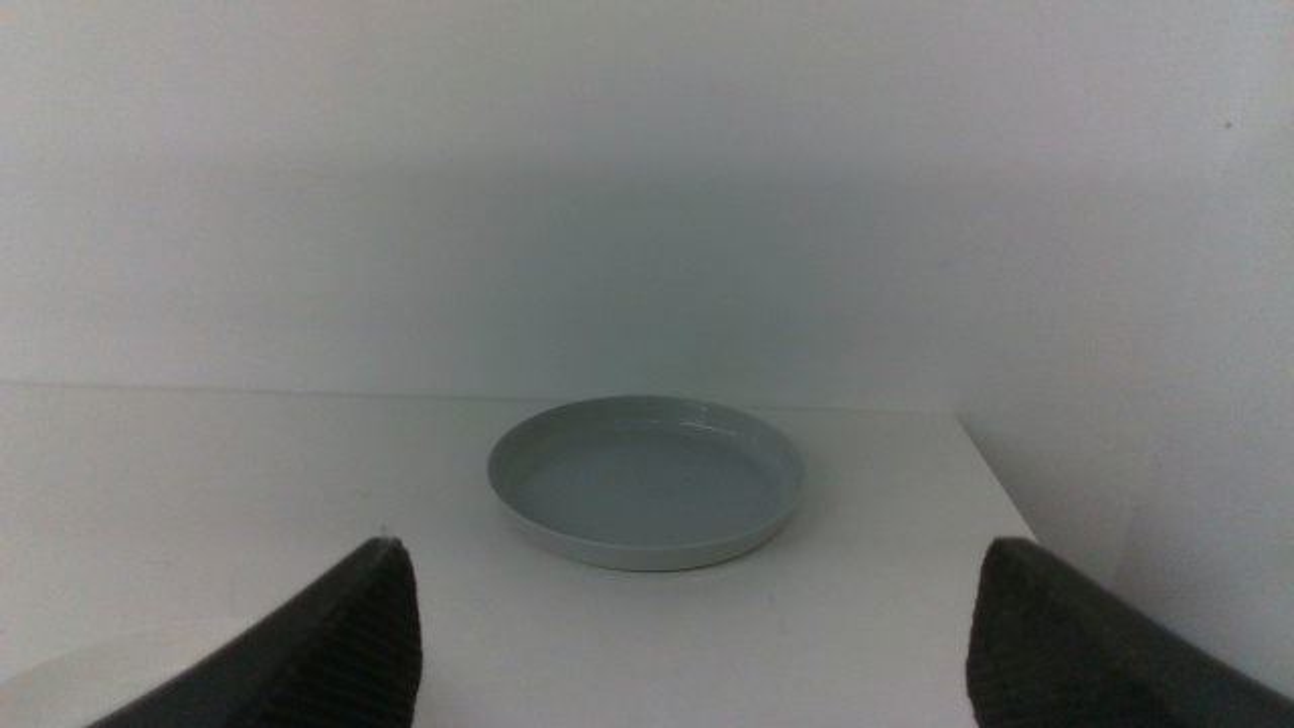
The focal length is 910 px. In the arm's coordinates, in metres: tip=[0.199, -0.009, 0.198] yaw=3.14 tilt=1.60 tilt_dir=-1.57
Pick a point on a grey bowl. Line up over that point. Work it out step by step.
Grey bowl: at (645, 480)
Where the gripper would land: below the picture
Gap right in the picture ≈ -0.005 m
Gap up in the picture ≈ 0.401 m
Picture right, in the arm's axes = (cos(yaw), sin(yaw)) = (cos(3.14), sin(3.14)) = (-1.000, 0.002)
Picture up, in the arm's axes = (-sin(yaw), cos(yaw)) = (-0.002, -1.000)
Move = gap right × picture right + gap up × picture up = -0.005 × (-1.000, 0.002) + 0.401 × (-0.002, -1.000) = (0.004, -0.401) m
Goal = tip + move = (0.199, -0.009) + (0.004, -0.401) = (0.203, -0.410) m
Length of the move = √(0.004² + (-0.401)²) = 0.401 m
Lined up before the move (within 0.02 m)? 0.401 ≥ 0.02, so no
